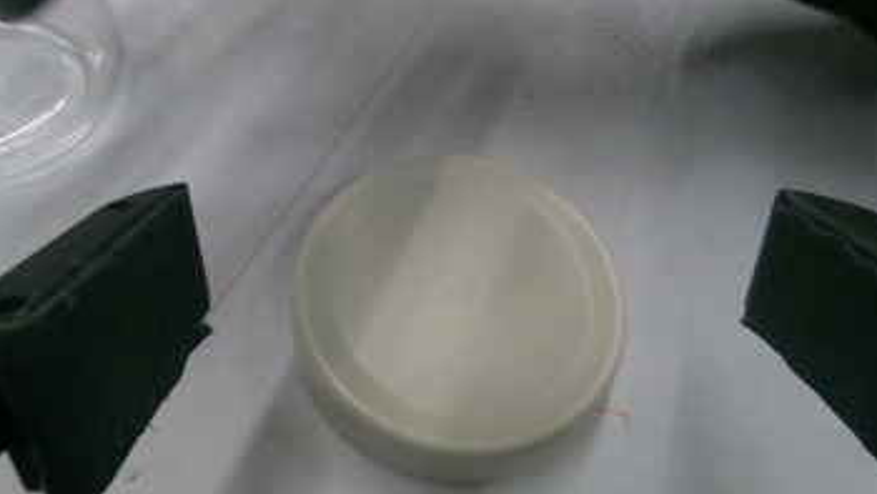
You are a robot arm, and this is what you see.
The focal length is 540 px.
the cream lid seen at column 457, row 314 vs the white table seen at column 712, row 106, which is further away The white table.
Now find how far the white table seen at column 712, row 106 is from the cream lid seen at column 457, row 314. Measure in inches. 5.9 in.
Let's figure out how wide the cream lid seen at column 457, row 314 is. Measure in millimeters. 78 mm.
